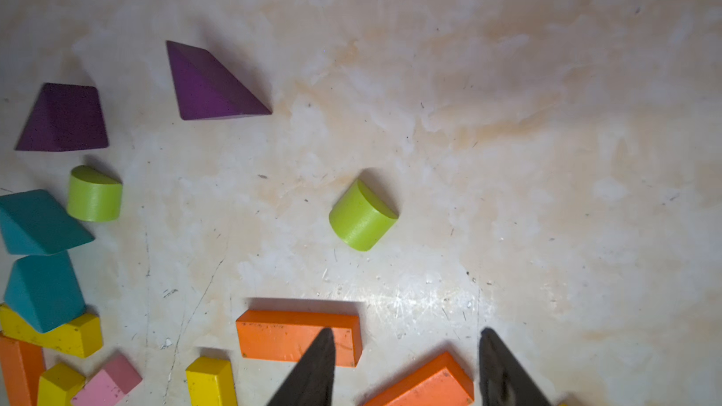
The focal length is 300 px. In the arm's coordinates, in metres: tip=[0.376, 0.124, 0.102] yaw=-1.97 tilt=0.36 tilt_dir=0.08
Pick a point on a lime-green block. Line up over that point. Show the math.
Lime-green block: at (362, 218)
Going straight down, the gripper lands at: (427, 243)
Error right in the image ~ -0.038 m
Error up in the image ~ 0.018 m
Image right, in the arm's axes = (cos(yaw), sin(yaw)) = (cos(-1.97), sin(-1.97)) = (-0.389, -0.921)
Image up, in the arm's axes = (-sin(yaw), cos(yaw)) = (0.921, -0.389)
Move = error right * image right + error up * image up = -0.038 * (-0.389, -0.921) + 0.018 * (0.921, -0.389) = (0.031, 0.028) m
Target = tip + move = (0.376, 0.124) + (0.031, 0.028) = (0.407, 0.152) m
Length of the move = sqrt(0.031**2 + 0.028**2) = 0.042 m
Lined up to begin with (within 0.02 m)? 0.042 >= 0.02, so no
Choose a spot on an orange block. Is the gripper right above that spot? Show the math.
Orange block: at (277, 335)
Going straight down, the gripper lands at: (427, 243)
Error right in the image ~ -0.103 m
Error up in the image ~ -0.066 m
Image right, in the arm's axes = (cos(yaw), sin(yaw)) = (cos(-1.97), sin(-1.97)) = (-0.389, -0.921)
Image up, in the arm's axes = (-sin(yaw), cos(yaw)) = (0.921, -0.389)
Move = error right * image right + error up * image up = -0.103 * (-0.389, -0.921) + (-0.066) * (0.921, -0.389) = (-0.021, 0.121) m
Target = tip + move = (0.376, 0.124) + (-0.021, 0.121) = (0.355, 0.245) m
Length of the move = sqrt((-0.021)**2 + 0.121**2) = 0.123 m
Lined up (within 0.02 m)? 0.123 >= 0.02, so no
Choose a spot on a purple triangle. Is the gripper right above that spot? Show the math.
Purple triangle: at (65, 125)
Going straight down, the gripper lands at: (427, 243)
Error right in the image ~ -0.245 m
Error up in the image ~ 0.069 m
Image right, in the arm's axes = (cos(yaw), sin(yaw)) = (cos(-1.97), sin(-1.97)) = (-0.389, -0.921)
Image up, in the arm's axes = (-sin(yaw), cos(yaw)) = (0.921, -0.389)
Move = error right * image right + error up * image up = -0.245 * (-0.389, -0.921) + 0.069 * (0.921, -0.389) = (0.159, 0.199) m
Target = tip + move = (0.376, 0.124) + (0.159, 0.199) = (0.535, 0.323) m
Length of the move = sqrt(0.159**2 + 0.199**2) = 0.255 m
Lined up (within 0.02 m)? 0.255 >= 0.02, so no
